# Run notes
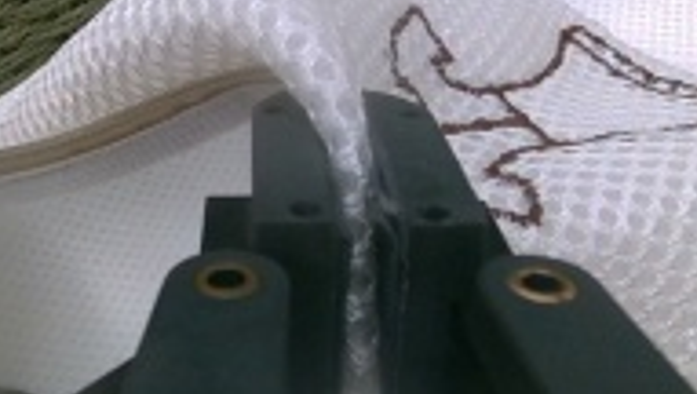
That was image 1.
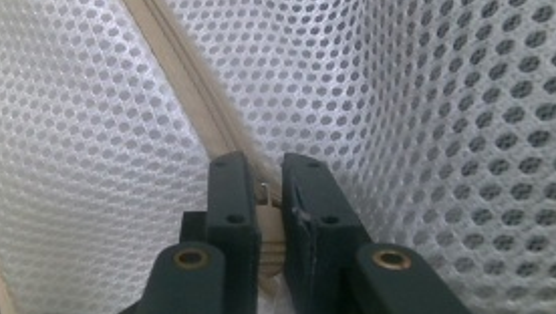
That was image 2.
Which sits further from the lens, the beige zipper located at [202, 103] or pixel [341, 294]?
the beige zipper located at [202, 103]

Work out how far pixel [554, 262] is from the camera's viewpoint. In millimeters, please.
approx. 77 millimeters

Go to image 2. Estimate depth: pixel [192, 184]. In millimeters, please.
approx. 108 millimeters

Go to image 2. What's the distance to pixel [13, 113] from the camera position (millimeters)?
approx. 114 millimeters

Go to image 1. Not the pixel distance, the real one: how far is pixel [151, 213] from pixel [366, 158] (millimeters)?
approx. 99 millimeters

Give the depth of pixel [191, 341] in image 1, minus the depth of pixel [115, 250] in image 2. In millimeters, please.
-51 millimeters

